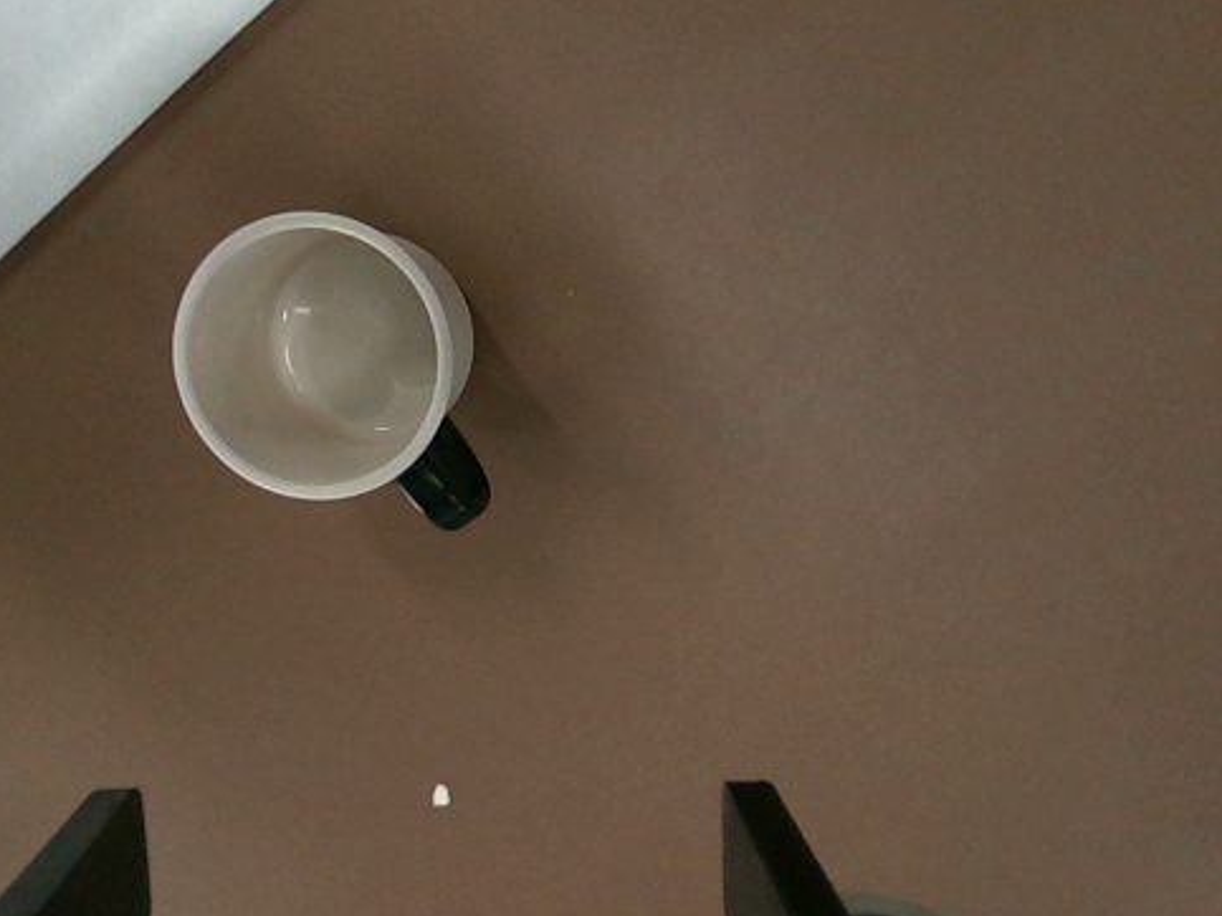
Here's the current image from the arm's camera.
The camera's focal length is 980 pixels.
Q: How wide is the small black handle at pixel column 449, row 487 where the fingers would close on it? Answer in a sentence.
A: The real-world width of the small black handle at pixel column 449, row 487 is close to 3.1cm.
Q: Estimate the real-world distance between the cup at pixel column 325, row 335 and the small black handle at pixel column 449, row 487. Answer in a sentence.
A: The distance of the cup at pixel column 325, row 335 from the small black handle at pixel column 449, row 487 is about 10.1cm.
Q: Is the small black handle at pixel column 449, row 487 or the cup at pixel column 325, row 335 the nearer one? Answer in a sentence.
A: Comparing the small black handle at pixel column 449, row 487 with the cup at pixel column 325, row 335, the nearer to the camera is the small black handle.
